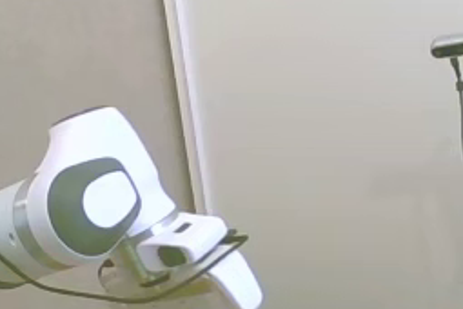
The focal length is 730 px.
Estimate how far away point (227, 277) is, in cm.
72.7
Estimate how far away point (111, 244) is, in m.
0.68
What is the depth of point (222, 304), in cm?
75.2
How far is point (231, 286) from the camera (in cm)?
72.8
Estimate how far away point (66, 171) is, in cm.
65.7
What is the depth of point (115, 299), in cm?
84.4
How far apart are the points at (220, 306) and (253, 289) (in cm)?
3.9
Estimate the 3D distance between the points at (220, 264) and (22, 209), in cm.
19.6
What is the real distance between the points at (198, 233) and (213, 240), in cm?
1.6
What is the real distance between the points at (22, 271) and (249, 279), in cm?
22.4
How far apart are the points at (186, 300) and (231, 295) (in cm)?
6.9
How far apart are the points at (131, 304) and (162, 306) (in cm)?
4.8
